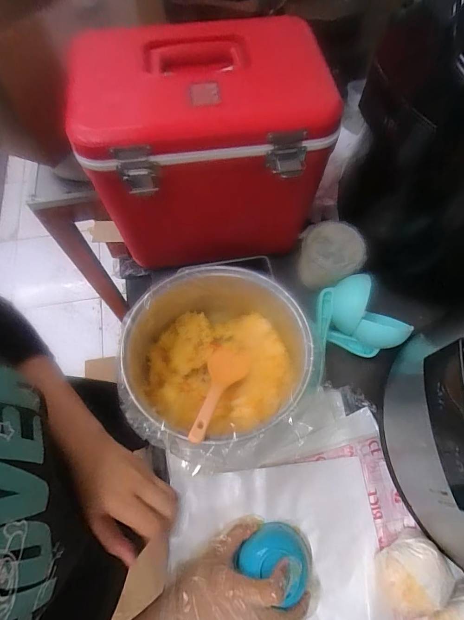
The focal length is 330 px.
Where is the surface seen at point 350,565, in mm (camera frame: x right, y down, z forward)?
(150, 325, 419)

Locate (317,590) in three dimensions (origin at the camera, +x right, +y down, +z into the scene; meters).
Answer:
(0.104, 0.343, 0.402)

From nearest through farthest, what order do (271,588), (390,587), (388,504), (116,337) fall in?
(271,588), (390,587), (388,504), (116,337)

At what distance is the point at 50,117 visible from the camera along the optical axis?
1.507 ft

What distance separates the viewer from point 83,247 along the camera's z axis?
84.5 cm

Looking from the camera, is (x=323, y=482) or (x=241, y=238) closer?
(x=323, y=482)

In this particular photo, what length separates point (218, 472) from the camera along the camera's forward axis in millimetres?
451

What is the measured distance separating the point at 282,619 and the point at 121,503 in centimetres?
22.9

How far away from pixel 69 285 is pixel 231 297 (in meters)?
1.51

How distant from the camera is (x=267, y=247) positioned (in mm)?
577

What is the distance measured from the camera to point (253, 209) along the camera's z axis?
48.1 cm

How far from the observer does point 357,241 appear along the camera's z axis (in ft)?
1.78

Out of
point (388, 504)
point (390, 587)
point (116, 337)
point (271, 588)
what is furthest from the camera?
point (116, 337)

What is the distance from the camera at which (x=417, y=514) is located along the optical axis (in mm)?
422

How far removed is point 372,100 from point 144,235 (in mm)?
369

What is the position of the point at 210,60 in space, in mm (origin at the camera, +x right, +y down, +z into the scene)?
(-29, -337, 445)

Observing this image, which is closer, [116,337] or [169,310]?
[169,310]

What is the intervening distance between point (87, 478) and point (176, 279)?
26.1cm

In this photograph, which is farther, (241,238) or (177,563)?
(241,238)

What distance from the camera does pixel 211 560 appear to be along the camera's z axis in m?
0.39

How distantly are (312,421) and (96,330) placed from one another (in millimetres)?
1308

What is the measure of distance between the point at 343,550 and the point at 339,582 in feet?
0.11

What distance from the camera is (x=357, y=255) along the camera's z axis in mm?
529
